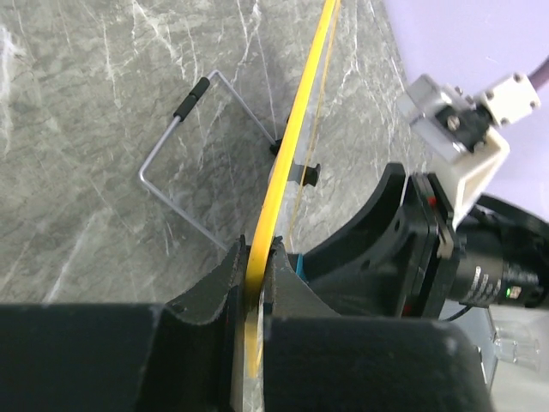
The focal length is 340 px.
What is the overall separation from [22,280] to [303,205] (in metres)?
0.296

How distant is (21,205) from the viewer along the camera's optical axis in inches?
8.99

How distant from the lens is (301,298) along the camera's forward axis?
0.084 m

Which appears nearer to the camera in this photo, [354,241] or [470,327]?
[354,241]

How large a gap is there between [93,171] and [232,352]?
24.4cm

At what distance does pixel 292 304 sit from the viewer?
80mm

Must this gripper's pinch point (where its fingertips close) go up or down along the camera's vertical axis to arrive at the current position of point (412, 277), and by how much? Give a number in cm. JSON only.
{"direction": "down", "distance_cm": 2.1}

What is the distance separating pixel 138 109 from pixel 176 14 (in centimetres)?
11.0

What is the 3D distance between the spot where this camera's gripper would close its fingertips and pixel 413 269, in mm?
91

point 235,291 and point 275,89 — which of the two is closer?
point 235,291

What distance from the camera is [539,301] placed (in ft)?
0.645

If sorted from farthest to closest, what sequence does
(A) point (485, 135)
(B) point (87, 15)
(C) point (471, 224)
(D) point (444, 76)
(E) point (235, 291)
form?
(D) point (444, 76), (B) point (87, 15), (C) point (471, 224), (A) point (485, 135), (E) point (235, 291)

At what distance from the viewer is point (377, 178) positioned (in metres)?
0.563

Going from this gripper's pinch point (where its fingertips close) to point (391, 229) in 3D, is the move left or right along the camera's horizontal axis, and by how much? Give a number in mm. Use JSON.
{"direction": "right", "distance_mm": 73}

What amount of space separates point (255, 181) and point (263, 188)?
15mm

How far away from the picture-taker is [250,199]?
369 millimetres

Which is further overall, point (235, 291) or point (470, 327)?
point (470, 327)

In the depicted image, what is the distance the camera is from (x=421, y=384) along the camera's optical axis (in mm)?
30

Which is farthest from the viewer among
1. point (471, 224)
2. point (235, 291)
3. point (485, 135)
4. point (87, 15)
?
point (87, 15)

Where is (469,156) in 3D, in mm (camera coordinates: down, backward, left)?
(-27, -173, -102)

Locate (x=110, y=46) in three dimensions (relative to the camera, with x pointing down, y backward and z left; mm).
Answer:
(-135, -278, 136)

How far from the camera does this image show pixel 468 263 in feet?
0.636

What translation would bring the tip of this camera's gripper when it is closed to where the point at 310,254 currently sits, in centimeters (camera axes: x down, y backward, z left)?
(1.8, -11.3, -3.5)

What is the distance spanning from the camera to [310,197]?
440mm

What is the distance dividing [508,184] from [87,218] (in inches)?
31.52

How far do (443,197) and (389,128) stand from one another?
0.455 metres

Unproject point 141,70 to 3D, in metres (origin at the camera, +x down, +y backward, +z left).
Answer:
(-0.122, -0.295, 0.117)
